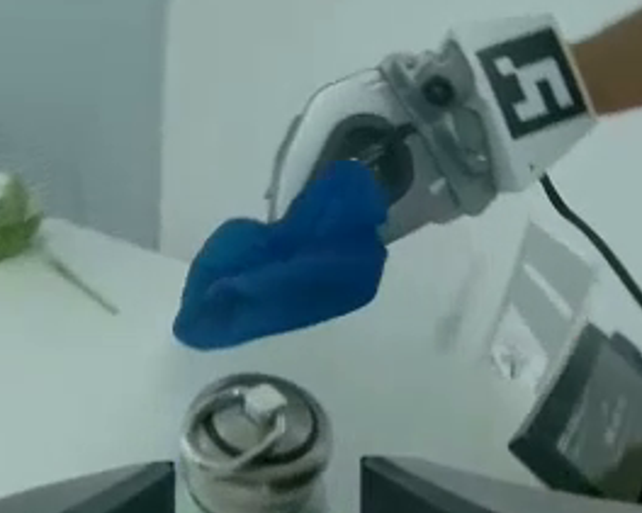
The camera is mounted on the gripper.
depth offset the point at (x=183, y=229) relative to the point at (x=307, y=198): 39.4 in
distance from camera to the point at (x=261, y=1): 36.7 in
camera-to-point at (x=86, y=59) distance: 30.2 in
